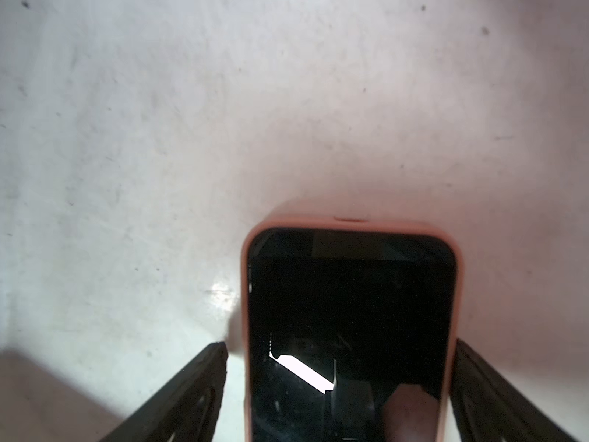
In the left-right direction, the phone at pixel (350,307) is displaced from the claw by 6 millimetres to the right.
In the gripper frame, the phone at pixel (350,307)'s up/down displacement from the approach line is 28 millimetres up.
